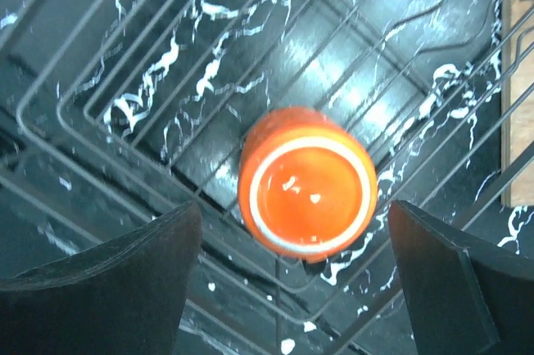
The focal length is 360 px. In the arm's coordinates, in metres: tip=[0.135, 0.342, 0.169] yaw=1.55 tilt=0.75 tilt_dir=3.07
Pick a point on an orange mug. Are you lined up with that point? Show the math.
Orange mug: at (308, 177)
Going straight down, the gripper lands at: (291, 188)
Offset right in the picture ≈ 0.009 m
Offset up in the picture ≈ 0.006 m
Picture right, in the arm's axes = (cos(yaw), sin(yaw)) = (cos(1.55), sin(1.55)) = (0.021, 1.000)
Picture up, in the arm's axes = (-sin(yaw), cos(yaw)) = (-1.000, 0.021)
Move = offset right · picture right + offset up · picture up = 0.009 · (0.021, 1.000) + 0.006 · (-1.000, 0.021) = (-0.006, 0.009) m
New position = tip + move = (0.135, 0.342) + (-0.006, 0.009) = (0.129, 0.351) m
Length of the move = √((-0.006)² + 0.009²) = 0.011 m
Lined up (within 0.02 m)? 0.011 < 0.02, so yes
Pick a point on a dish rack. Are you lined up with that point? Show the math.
Dish rack: at (91, 137)
Going straight down, the gripper lands at: (291, 188)
Offset right in the picture ≈ -0.159 m
Offset up in the picture ≈ 0.023 m
Picture right, in the arm's axes = (cos(yaw), sin(yaw)) = (cos(1.55), sin(1.55)) = (0.021, 1.000)
Picture up, in the arm's axes = (-sin(yaw), cos(yaw)) = (-1.000, 0.021)
Move = offset right · picture right + offset up · picture up = -0.159 · (0.021, 1.000) + 0.023 · (-1.000, 0.021) = (-0.026, -0.159) m
New position = tip + move = (0.135, 0.342) + (-0.026, -0.159) = (0.109, 0.183) m
Length of the move = √((-0.026)² + (-0.159)²) = 0.161 m
Lined up (within 0.02 m)? 0.161 ≥ 0.02, so no
